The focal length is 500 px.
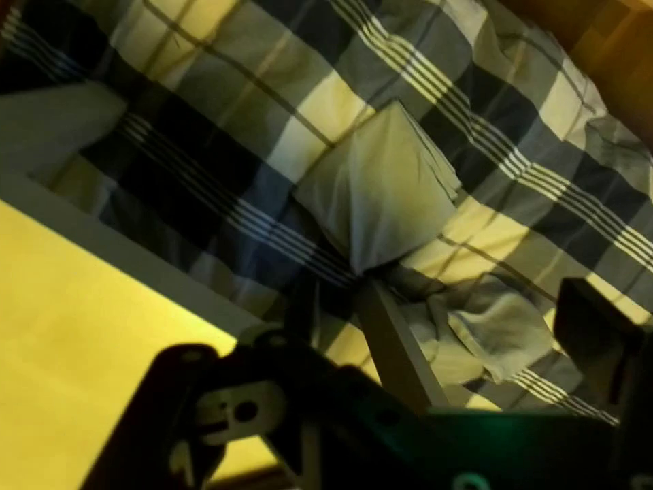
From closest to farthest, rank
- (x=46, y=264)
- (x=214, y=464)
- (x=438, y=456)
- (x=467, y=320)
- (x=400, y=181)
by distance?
(x=438, y=456) → (x=214, y=464) → (x=46, y=264) → (x=400, y=181) → (x=467, y=320)

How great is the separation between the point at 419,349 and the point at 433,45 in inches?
15.24

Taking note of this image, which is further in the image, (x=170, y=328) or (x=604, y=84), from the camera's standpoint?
(x=604, y=84)

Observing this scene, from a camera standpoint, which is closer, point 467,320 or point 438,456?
point 438,456

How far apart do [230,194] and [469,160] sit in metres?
0.33

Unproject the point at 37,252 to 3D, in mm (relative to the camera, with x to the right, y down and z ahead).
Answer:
(-182, 5, 321)

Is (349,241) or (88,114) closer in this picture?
(88,114)

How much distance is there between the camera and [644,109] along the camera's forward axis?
997 millimetres

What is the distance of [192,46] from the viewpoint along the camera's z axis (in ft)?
2.02

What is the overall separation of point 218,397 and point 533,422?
0.213 feet

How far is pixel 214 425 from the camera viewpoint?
0.11m

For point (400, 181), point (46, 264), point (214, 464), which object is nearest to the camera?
point (214, 464)

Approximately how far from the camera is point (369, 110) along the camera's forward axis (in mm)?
664

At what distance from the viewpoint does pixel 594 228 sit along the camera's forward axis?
30.24 inches

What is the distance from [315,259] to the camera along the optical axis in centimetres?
73.1

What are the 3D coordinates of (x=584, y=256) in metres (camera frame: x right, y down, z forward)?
(0.409, 0.018, 0.779)

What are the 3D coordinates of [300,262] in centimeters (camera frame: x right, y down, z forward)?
(-3.7, 2.5, 72.5)

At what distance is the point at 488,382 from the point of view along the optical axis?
0.81 meters

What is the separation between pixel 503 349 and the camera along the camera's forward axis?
2.517ft

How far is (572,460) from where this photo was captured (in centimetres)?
8.3

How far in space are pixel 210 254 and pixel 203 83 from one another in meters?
0.22

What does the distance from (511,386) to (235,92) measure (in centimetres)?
63.1

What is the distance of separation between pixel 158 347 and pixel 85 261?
76 millimetres
